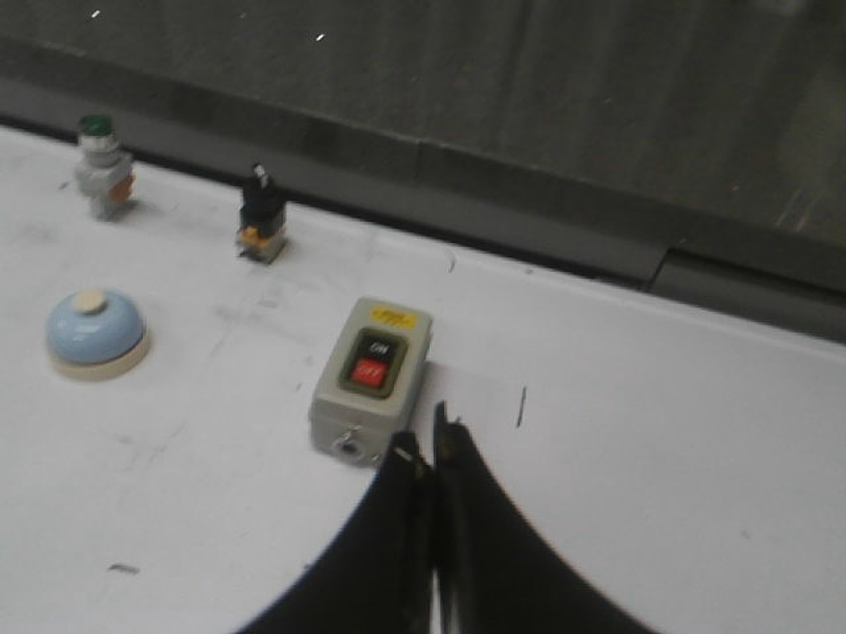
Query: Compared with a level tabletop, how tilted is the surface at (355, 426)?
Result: 79 degrees
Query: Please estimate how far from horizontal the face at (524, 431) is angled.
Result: 0 degrees
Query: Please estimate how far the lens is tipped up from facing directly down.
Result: 48 degrees
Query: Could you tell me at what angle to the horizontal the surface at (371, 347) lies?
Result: 1 degree
